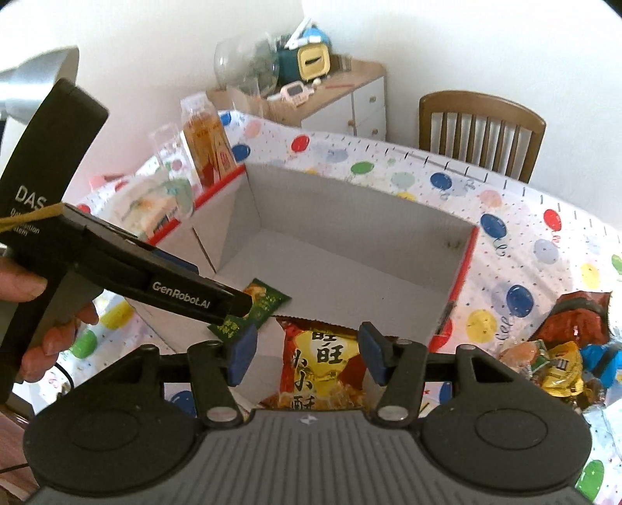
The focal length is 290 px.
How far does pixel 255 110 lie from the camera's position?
2.043 ft

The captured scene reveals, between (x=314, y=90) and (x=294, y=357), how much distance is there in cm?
83.2

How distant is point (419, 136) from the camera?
2.700ft

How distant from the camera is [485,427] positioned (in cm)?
4.5

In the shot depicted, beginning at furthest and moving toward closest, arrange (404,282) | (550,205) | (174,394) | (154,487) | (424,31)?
(424,31) → (550,205) → (404,282) → (174,394) → (154,487)

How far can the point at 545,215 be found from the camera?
1.133 ft

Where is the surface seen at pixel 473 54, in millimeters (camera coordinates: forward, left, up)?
(687, -566, 700)

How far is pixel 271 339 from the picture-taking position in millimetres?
286

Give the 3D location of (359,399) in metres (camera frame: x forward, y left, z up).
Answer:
(0.189, -0.037, -0.100)

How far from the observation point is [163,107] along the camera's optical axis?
0.651 m

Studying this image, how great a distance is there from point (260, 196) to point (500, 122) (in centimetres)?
85.3

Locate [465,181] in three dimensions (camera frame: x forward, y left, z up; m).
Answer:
(0.422, -0.263, 0.129)

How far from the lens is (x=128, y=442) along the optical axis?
41mm

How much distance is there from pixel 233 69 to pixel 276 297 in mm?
706

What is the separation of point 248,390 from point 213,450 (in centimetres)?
23.1

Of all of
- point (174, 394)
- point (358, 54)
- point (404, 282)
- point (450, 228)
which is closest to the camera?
point (450, 228)

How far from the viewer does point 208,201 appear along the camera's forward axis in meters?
0.308

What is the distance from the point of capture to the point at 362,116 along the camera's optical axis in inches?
35.17

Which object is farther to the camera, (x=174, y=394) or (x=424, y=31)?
(x=424, y=31)

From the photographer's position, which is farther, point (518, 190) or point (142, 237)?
point (518, 190)

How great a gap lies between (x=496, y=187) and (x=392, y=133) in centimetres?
82.0

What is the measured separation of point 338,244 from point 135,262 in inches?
9.78

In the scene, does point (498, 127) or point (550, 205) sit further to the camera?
point (498, 127)
